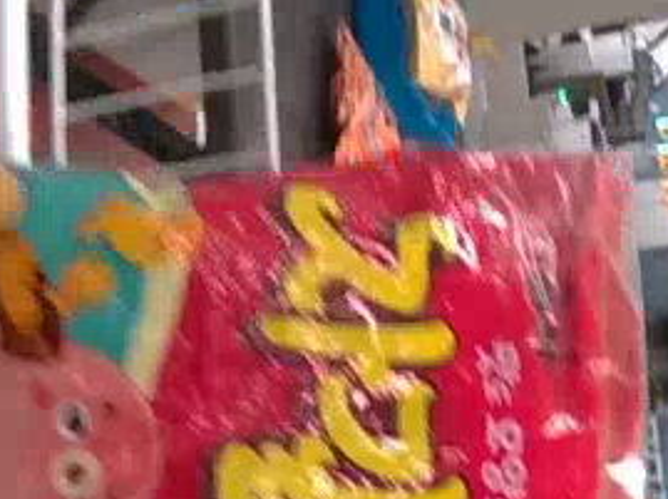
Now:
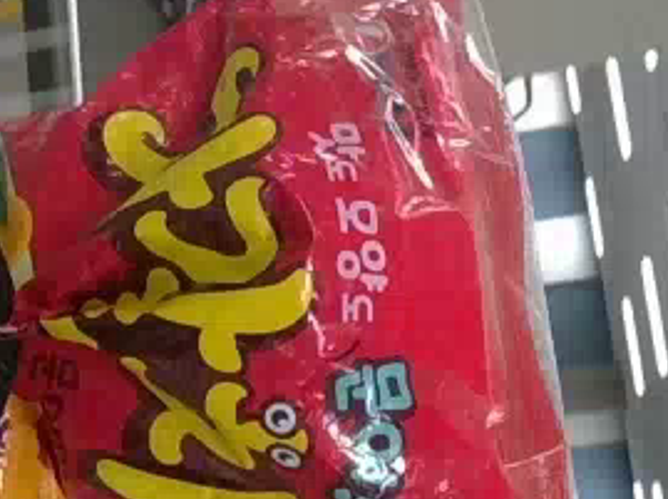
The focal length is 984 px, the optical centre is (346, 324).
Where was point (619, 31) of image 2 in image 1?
out of view
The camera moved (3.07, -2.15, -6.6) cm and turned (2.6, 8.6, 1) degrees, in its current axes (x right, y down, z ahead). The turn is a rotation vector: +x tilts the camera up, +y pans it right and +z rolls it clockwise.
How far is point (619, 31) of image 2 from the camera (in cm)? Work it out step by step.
Same point in image 1: out of view, so can't triangulate
Depth ~ 201.7 cm
